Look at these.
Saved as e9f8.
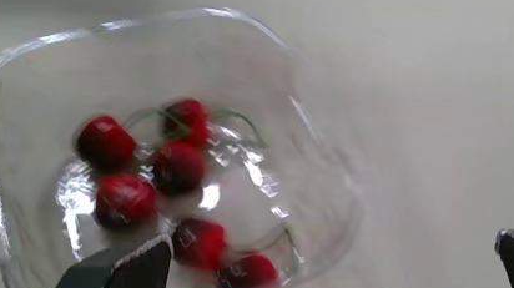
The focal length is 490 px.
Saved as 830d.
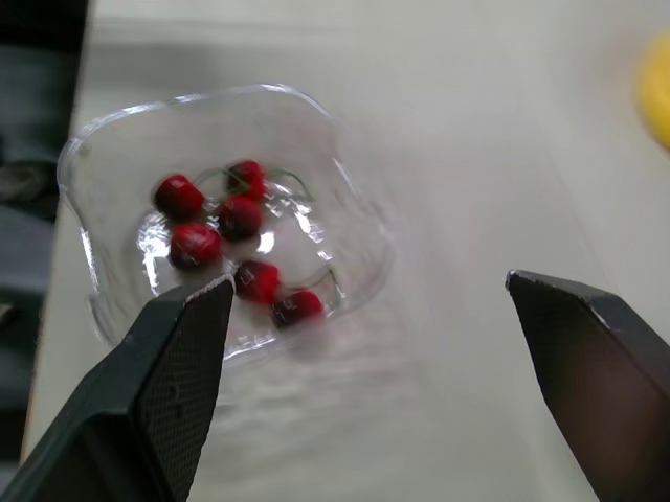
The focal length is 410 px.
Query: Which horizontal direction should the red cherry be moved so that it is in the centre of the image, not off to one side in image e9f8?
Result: Right
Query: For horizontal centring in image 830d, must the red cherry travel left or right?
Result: Right
